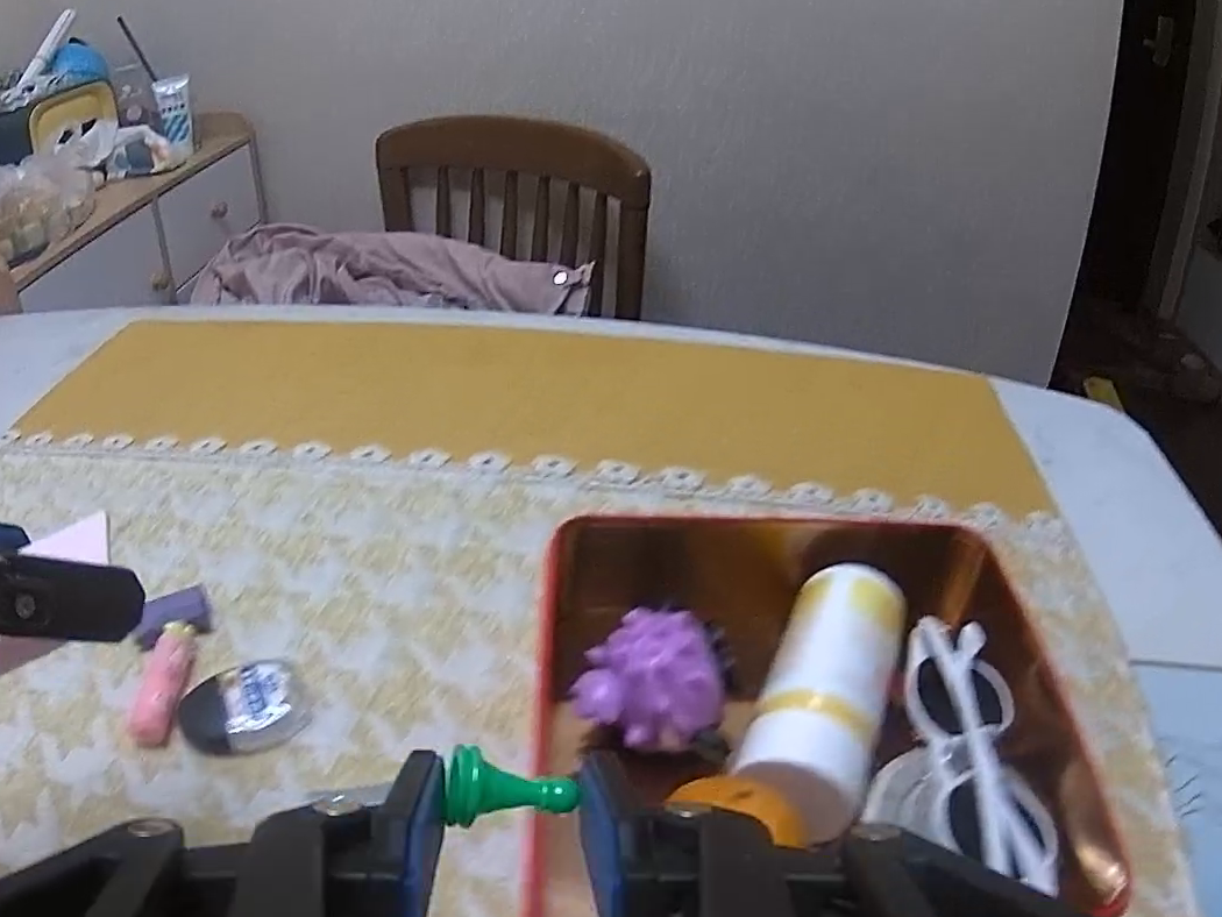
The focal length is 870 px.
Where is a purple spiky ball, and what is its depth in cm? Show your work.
Location: (652, 679)
Edges: (576, 677), (727, 684)
Apparent span = sqrt((727 - 576)^2 + (684 - 677)^2) = 151 px
True span ≈ 5.3 cm
Distance from the camera = focal length * true span / apparent span = 870 * 5.3 / 151 = 30.5 cm
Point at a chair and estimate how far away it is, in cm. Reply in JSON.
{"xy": [518, 207], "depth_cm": 115.7}
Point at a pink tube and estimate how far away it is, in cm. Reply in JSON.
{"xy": [160, 690], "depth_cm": 33.9}
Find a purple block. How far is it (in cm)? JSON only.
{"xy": [180, 615], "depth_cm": 37.4}
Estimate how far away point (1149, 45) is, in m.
1.828
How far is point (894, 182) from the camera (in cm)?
107.1
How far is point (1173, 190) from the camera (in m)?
2.090
